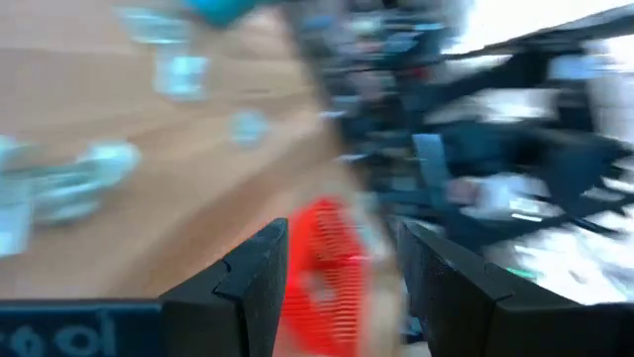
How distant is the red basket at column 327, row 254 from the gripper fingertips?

12.3 inches

